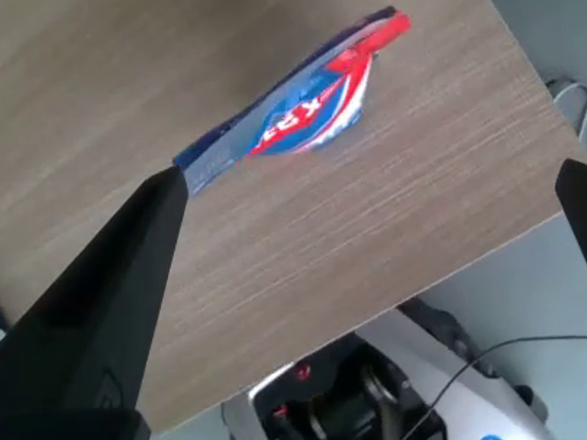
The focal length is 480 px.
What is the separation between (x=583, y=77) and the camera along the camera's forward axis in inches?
38.14

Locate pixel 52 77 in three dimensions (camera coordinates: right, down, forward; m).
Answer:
(-0.216, -0.130, 0.442)

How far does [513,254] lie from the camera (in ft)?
3.493

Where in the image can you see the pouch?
(302, 97)

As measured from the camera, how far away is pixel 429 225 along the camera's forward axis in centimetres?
37.3

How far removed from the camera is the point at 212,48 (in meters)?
0.403

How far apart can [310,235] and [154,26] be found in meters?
0.225

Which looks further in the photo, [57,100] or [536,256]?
[536,256]

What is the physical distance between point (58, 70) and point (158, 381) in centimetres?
29.5

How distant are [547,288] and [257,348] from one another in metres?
0.885

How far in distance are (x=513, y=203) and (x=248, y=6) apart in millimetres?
268

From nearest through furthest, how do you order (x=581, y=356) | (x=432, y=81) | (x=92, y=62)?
(x=432, y=81), (x=92, y=62), (x=581, y=356)

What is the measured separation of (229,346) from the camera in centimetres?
42.4

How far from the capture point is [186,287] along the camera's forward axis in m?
0.429

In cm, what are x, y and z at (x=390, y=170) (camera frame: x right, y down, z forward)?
(7.9, -4.0, 37.7)

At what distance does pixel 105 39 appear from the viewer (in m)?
0.426

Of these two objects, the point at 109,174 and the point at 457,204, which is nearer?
the point at 457,204

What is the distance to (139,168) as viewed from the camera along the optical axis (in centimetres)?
42.9
